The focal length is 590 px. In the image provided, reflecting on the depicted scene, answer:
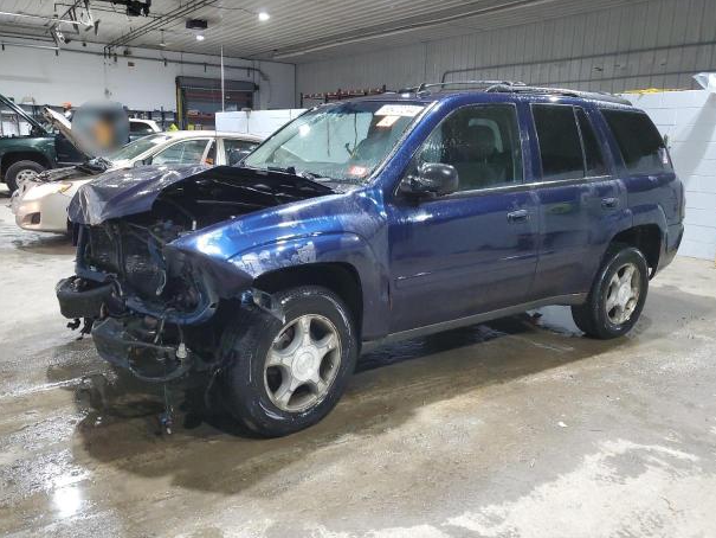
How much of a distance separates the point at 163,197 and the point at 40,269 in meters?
4.30

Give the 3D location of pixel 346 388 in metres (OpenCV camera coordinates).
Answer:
(-0.07, 0.71, 3.54)

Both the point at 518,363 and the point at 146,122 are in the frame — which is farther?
the point at 146,122

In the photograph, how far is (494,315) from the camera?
12.6ft

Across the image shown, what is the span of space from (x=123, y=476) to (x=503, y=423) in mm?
1964

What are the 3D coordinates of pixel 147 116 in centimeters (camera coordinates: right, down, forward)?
(-765, -552, 2157)

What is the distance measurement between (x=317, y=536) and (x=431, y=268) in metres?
1.56

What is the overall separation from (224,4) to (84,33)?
6796 mm

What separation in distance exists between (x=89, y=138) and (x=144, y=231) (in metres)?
6.08

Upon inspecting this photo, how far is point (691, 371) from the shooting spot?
13.8 ft

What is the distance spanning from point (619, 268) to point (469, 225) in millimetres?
1725

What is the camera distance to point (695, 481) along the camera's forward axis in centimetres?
278

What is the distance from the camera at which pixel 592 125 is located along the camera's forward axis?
13.9ft

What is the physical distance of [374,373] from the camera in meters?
3.95

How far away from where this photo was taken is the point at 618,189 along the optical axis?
4.27 meters

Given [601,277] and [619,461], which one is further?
[601,277]

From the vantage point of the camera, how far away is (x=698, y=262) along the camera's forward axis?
8.41 meters

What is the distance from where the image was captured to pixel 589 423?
3331 mm

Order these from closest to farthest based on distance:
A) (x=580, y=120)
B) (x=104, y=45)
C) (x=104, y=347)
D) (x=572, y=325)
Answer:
(x=104, y=347), (x=580, y=120), (x=572, y=325), (x=104, y=45)

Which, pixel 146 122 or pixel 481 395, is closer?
pixel 481 395

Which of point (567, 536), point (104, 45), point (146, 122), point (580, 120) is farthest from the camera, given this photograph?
point (104, 45)

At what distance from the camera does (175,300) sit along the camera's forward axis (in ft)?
9.43

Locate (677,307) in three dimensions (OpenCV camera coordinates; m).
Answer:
(3.17, 0.38, 5.91)
